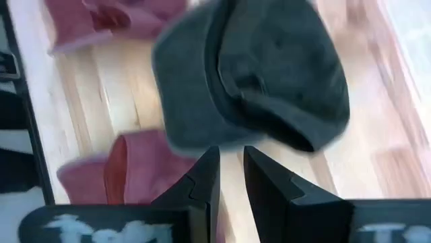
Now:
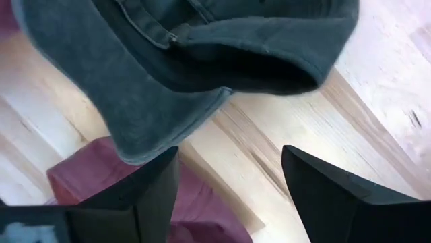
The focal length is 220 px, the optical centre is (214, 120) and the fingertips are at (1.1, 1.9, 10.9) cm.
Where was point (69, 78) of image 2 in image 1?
[157, 84]
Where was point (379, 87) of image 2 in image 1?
[345, 176]
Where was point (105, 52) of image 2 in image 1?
[193, 80]
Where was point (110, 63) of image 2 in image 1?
[192, 87]
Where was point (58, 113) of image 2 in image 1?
[130, 99]
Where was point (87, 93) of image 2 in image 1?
[162, 97]
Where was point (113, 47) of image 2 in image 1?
[200, 80]
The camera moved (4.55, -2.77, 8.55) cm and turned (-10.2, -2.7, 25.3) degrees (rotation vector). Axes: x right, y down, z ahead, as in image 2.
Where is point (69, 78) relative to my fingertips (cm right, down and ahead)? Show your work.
Match in image 1: (157, 84)
Lens distortion: small
With the camera's turn undone = (157, 84) rotated by (10.2, 2.7, -25.3) degrees = (147, 71)
Shift in x = 147 - 69 = 78 px
Pixels from centre = 147 - 214 = -67 px
Depth = (focal length · move right - pixels from centre · move ahead) / shift = (220 · 4.55 - (-67) · 8.55) / 78 = (1001 - (-572.85)) / 78 = 1573.85 / 78 = 20.2 cm
Right of the camera ≈ -13.5 cm
Down from the camera ≈ -3.9 cm
From the fingertips = (right, down, depth) - fingertips = (-13.5, -3.9, 20.2) - (1.1, 1.9, 10.9) = (-14.6, -5.8, 9.3) cm
Is that point where the fingertips would close? no
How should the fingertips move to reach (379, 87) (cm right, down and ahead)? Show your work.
Match in image 1: (345, 176)
Lens distortion: small
With the camera's turn undone = (345, 176) rotated by (10.2, 2.7, -25.3) degrees = (362, 74)
Shift in x = 362 - 379 = -17 px
Pixels from centre = 362 - 214 = 148 px
Depth = (focal length · move right - pixels from centre · move ahead) / shift = (220 · 4.55 - 148 · 8.55) / (-17) = (1001 - 1265.4) / (-17) = -264.4 / (-17) = 15.6 cm
Right of the camera ≈ 11.9 cm
Down from the camera ≈ -2.4 cm
From the fingertips = (right, down, depth) - fingertips = (11.9, -2.4, 15.6) - (1.1, 1.9, 10.9) = (10.8, -4.3, 4.7) cm
Is that point where the fingertips would close? no
